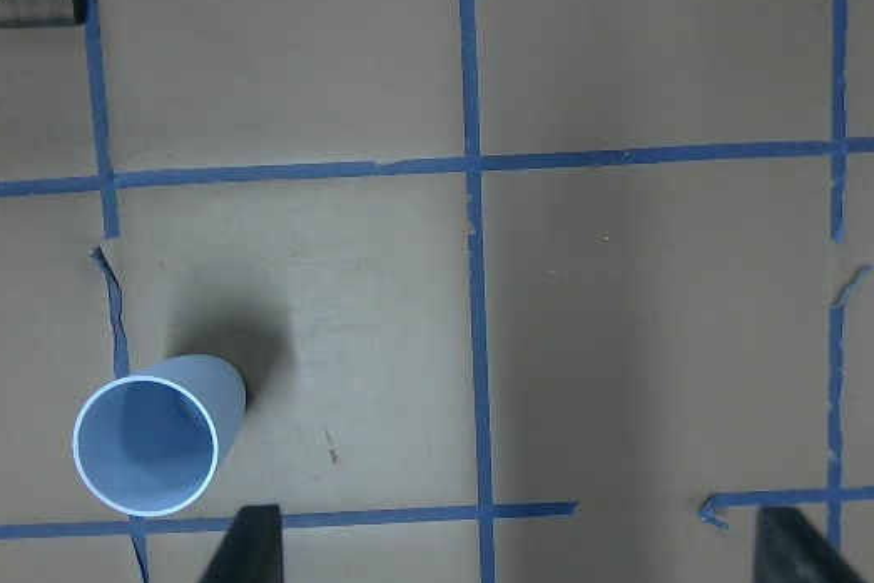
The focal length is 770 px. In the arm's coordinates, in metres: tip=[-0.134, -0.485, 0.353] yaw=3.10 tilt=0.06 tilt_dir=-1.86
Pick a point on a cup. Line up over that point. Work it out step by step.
Cup: pixel (156, 431)
Spot straight below the gripper: (468, 301)
Error right in the picture ≈ -0.204 m
Error up in the picture ≈ -0.078 m
Picture right, in the arm's axes = (cos(yaw), sin(yaw)) = (cos(3.10), sin(3.10)) = (-0.999, 0.042)
Picture up, in the arm's axes = (-sin(yaw), cos(yaw)) = (-0.042, -0.999)
Move = error right × picture right + error up × picture up = -0.204 × (-0.999, 0.042) + (-0.078) × (-0.042, -0.999) = (0.207, 0.069) m
Goal = tip + move = (-0.134, -0.485) + (0.207, 0.069) = (0.073, -0.416) m
Distance to move = √(0.207² + 0.069²) = 0.218 m
Lined up already (within 0.02 m)? 0.218 ≥ 0.02, so no
